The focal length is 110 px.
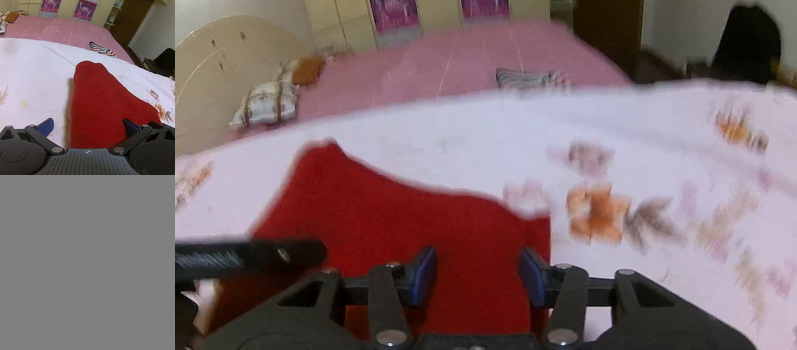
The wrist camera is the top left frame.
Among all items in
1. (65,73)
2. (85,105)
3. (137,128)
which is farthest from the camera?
(65,73)

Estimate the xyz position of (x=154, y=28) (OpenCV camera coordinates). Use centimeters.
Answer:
(185.6, -170.0, 218.1)

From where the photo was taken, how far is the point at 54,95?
0.595 feet

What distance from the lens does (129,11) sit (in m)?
2.197

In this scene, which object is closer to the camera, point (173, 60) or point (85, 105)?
point (85, 105)

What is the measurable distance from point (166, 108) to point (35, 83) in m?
0.397

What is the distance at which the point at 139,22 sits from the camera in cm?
246.8

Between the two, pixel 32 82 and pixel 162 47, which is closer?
pixel 32 82

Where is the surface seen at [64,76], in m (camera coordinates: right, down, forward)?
(-0.048, -0.023, 0.219)

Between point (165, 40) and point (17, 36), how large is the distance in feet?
9.488

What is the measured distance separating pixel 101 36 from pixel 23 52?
1.210 meters

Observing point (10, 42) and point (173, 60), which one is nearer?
point (10, 42)

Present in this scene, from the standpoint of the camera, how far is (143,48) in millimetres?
2632

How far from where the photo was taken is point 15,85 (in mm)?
164

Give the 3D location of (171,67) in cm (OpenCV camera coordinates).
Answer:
(169.2, -43.6, 162.1)

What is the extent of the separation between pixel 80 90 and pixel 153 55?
2882 millimetres

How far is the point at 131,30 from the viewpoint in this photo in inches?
106.49

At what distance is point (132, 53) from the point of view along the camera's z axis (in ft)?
9.821

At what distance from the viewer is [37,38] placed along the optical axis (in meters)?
0.810

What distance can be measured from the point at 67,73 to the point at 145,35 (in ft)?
10.801

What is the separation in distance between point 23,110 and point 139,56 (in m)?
3.263

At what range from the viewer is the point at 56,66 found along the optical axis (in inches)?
9.10

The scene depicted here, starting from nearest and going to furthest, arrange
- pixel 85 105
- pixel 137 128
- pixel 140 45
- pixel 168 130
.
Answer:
pixel 168 130 < pixel 137 128 < pixel 85 105 < pixel 140 45
